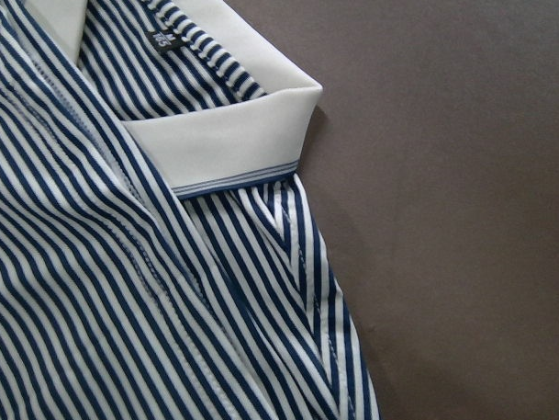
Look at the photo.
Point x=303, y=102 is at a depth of 193 mm.
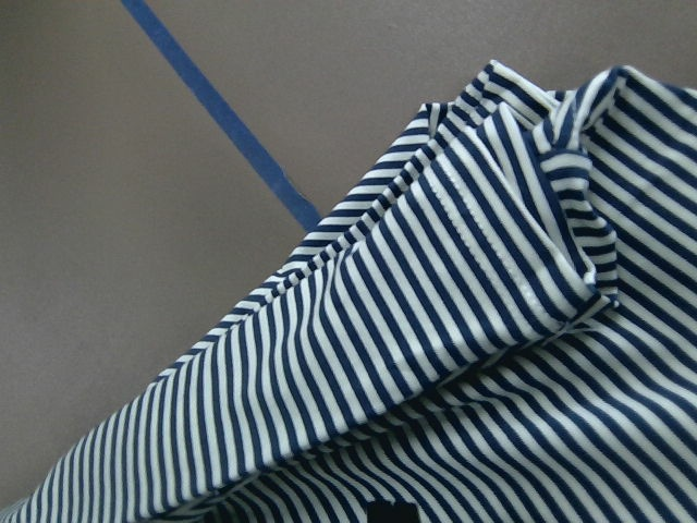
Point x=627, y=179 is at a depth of 166 mm.
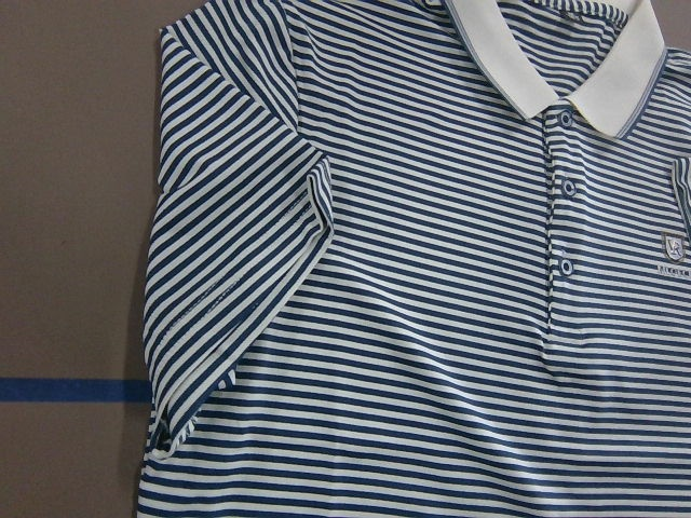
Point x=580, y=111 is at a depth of 335 mm.
